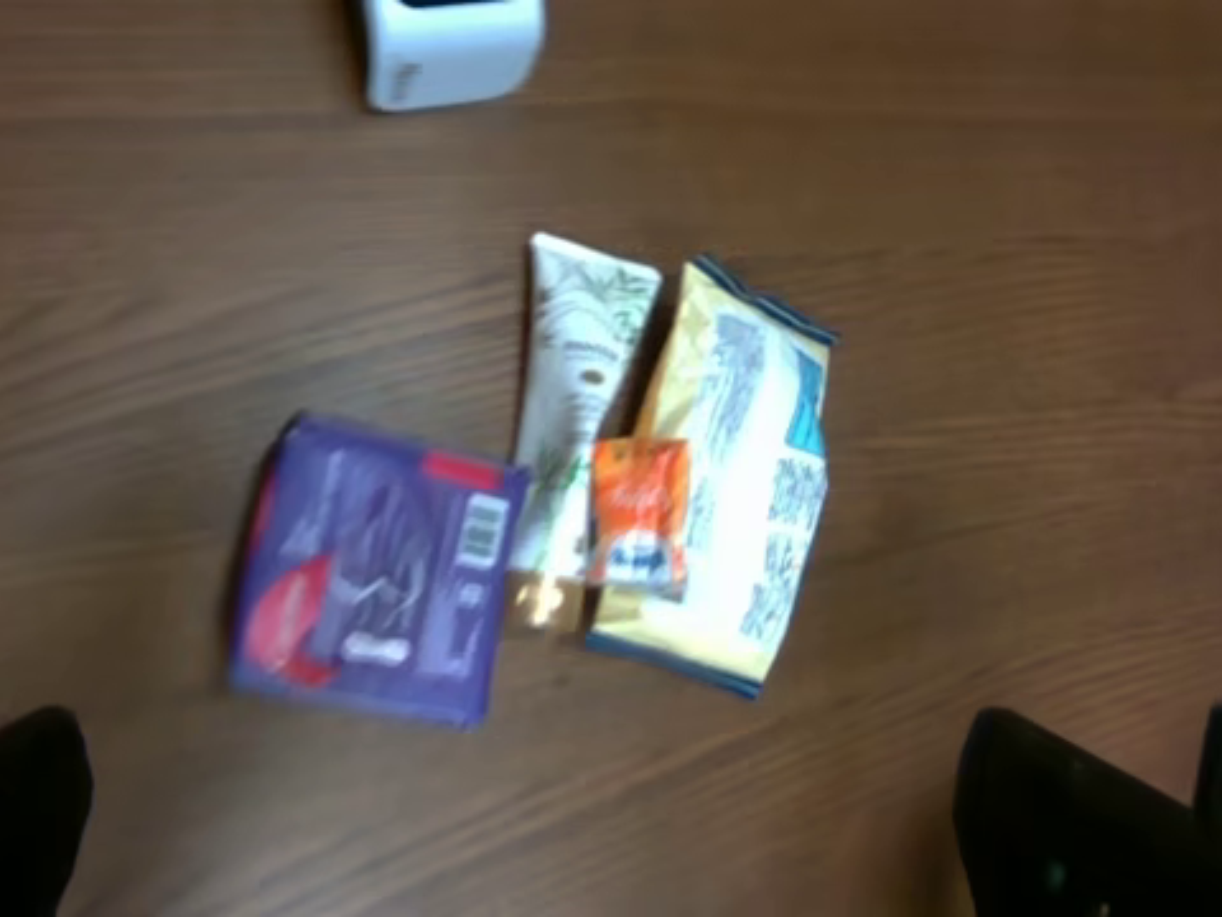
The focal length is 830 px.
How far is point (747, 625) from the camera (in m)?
0.47
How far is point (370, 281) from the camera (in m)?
0.44
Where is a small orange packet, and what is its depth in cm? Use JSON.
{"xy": [642, 467], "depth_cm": 41.6}
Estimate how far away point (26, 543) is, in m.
0.39
